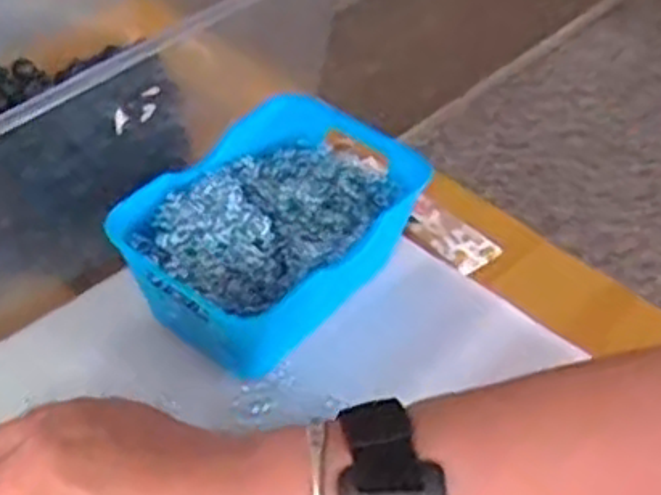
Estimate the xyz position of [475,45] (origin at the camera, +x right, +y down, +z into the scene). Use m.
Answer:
(0.233, -0.326, 1.588)

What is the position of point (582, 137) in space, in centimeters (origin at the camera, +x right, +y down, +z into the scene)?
(37.1, -16.1, 144.6)

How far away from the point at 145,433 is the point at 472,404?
0.395 ft

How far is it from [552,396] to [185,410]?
198 millimetres

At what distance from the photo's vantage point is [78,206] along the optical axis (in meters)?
0.550

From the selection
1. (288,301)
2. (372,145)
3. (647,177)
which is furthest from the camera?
(647,177)

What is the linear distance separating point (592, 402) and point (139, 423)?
0.163 meters

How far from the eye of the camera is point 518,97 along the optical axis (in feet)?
4.939

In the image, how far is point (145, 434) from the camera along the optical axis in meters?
0.342

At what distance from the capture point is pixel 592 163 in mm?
1407

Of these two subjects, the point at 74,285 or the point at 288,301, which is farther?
the point at 74,285

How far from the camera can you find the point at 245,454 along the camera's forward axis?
0.331 m

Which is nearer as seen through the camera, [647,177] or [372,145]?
[372,145]

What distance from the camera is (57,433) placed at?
1.121 ft

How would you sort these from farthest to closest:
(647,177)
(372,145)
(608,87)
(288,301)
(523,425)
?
1. (608,87)
2. (647,177)
3. (372,145)
4. (288,301)
5. (523,425)

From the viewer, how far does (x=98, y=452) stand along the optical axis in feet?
1.100

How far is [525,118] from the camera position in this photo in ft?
4.834

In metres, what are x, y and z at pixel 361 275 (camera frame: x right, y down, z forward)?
(0.015, 0.014, 0.470)

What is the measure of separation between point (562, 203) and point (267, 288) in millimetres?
948

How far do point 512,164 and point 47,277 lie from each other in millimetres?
968

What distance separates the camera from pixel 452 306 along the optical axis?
0.518 metres

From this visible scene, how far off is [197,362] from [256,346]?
0.035 meters
